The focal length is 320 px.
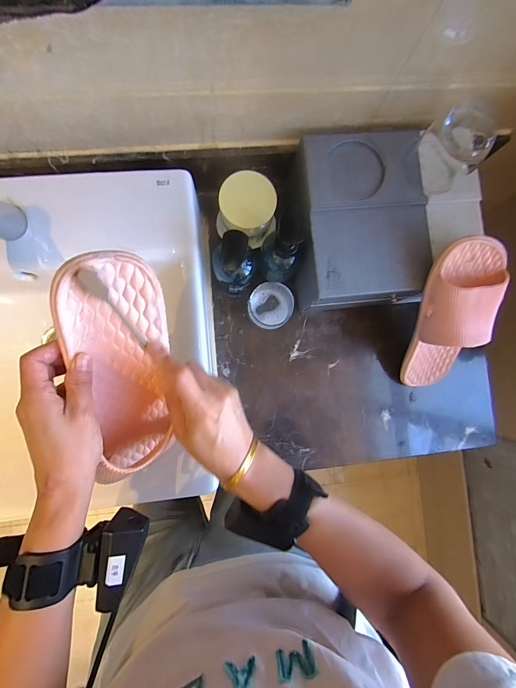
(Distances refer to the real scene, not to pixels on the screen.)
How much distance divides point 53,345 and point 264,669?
0.274 metres

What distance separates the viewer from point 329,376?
1.856 ft

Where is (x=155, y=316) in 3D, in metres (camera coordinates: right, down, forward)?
(-0.093, -0.025, 0.289)

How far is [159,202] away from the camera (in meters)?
0.431

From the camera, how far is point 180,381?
0.247 m

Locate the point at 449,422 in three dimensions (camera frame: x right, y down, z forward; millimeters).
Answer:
(349, 143, 583)

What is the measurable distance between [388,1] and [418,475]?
4.481ft

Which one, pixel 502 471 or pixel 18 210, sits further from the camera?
pixel 502 471

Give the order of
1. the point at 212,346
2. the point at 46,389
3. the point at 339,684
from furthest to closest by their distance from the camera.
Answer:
the point at 212,346 > the point at 46,389 > the point at 339,684

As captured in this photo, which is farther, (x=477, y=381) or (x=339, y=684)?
(x=477, y=381)

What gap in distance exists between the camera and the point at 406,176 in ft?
1.472

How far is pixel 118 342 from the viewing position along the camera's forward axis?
0.284m

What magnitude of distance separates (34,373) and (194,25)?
350mm

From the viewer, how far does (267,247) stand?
0.467 meters

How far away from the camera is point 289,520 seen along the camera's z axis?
27.8cm

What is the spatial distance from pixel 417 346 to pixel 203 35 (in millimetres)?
472

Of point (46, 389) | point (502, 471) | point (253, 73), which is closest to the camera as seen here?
point (46, 389)

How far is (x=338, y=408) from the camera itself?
0.565 metres

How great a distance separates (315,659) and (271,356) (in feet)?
1.307

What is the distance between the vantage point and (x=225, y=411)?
270mm

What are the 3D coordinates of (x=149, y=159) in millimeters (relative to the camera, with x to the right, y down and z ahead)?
(-157, -267, 462)

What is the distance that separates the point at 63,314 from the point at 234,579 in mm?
308

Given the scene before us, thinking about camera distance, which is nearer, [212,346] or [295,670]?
[295,670]
